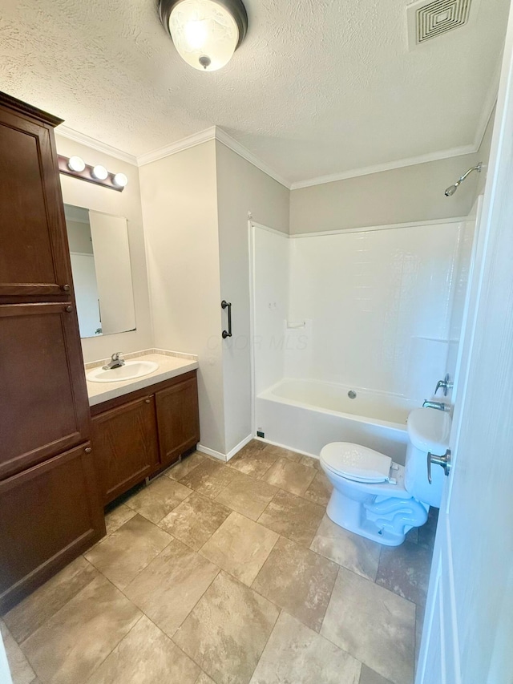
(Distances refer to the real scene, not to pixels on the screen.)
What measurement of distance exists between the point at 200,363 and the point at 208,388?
22 centimetres

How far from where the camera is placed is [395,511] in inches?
62.9

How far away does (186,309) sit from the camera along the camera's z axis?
2.31 m

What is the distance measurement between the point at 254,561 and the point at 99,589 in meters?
0.78

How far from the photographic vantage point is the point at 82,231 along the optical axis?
204cm

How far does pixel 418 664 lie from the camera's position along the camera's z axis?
94cm

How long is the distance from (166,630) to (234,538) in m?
0.52

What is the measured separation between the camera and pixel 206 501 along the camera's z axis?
6.30 feet

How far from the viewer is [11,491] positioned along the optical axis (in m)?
1.23

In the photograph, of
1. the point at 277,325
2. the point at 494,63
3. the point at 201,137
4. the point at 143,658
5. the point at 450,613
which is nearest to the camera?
the point at 450,613

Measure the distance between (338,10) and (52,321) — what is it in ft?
5.82

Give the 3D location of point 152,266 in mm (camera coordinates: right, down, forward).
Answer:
(-916, -665, 2436)

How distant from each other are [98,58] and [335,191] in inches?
80.2

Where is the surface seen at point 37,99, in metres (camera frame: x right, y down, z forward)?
(-1.25, -1.38, 1.57)

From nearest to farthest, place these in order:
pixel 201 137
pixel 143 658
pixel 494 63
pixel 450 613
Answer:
pixel 450 613 < pixel 143 658 < pixel 494 63 < pixel 201 137

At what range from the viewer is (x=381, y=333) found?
267 cm

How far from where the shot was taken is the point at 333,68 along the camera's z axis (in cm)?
136

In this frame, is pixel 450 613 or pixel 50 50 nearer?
pixel 450 613

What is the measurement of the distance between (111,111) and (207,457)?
2573 millimetres

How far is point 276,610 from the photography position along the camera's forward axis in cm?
128

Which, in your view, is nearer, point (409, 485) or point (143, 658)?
point (143, 658)

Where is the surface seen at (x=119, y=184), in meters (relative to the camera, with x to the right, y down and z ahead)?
(-1.07, -1.23, 2.15)

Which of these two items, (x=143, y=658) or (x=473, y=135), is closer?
(x=143, y=658)
